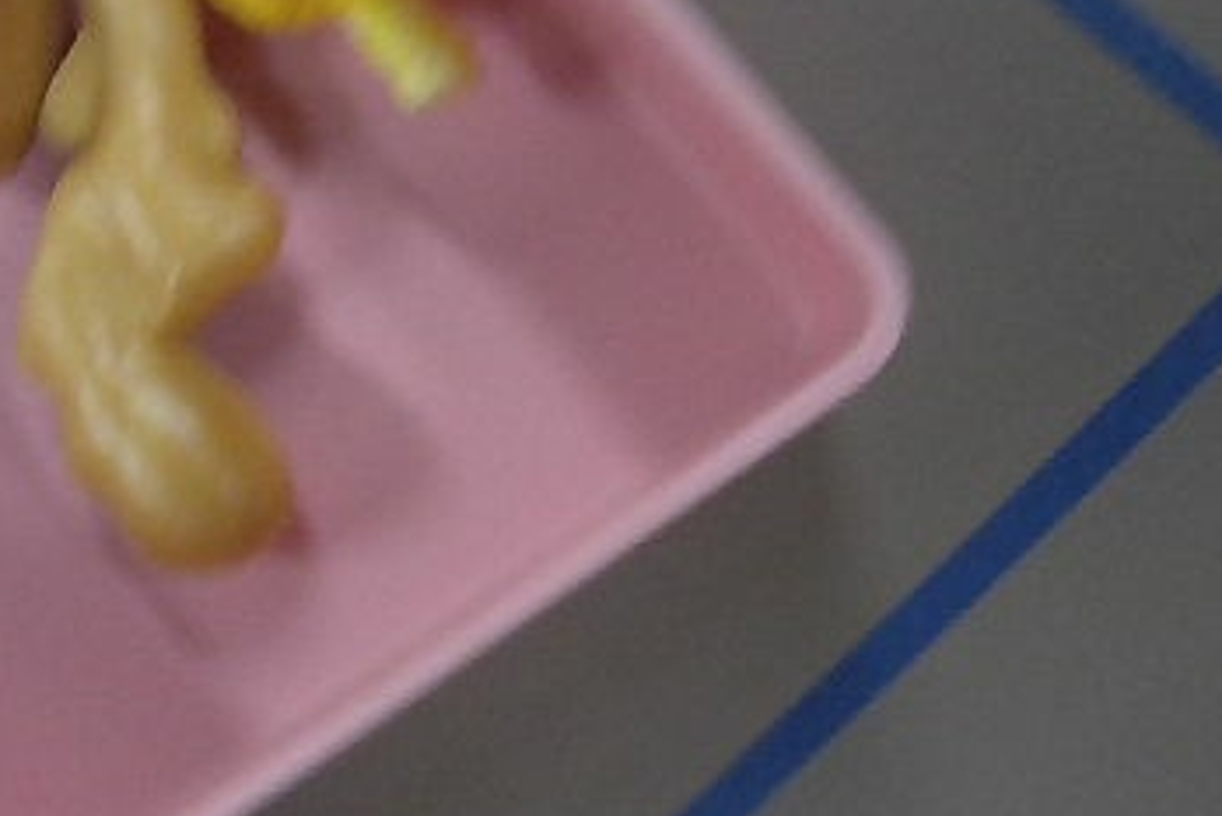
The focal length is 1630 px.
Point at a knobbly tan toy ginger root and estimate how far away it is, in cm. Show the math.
Position in the image: (162, 229)
Edge pixels: (40, 246), (278, 240)
Span in the image = sqrt((278 - 40)**2 + (246 - 240)**2) = 238 px
Physical span ~ 4.5 cm
Depth = focal length * physical span / span in the image = 1630 * 4.5 / 238 = 30.8 cm
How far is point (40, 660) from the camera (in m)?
0.329
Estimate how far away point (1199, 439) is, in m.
0.305
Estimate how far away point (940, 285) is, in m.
0.313
